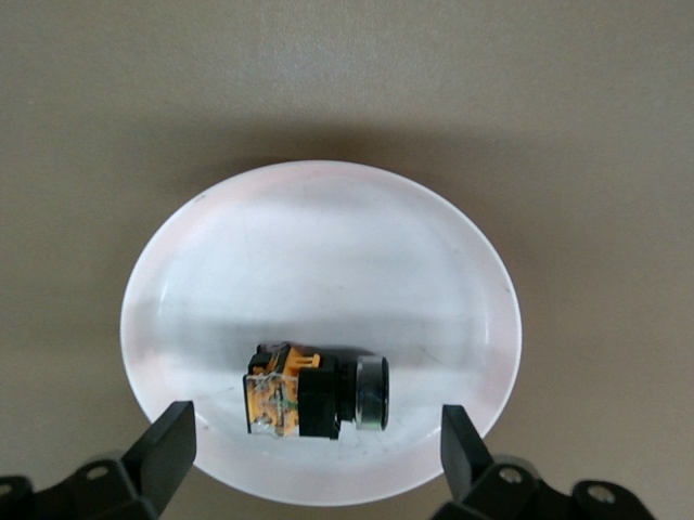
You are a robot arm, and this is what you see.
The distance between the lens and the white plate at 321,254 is 0.195 meters.
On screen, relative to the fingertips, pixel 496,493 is lower.
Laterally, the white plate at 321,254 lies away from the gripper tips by 0.002 meters to the left.
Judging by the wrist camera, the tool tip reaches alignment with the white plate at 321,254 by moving up.
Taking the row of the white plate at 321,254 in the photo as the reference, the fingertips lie below it.
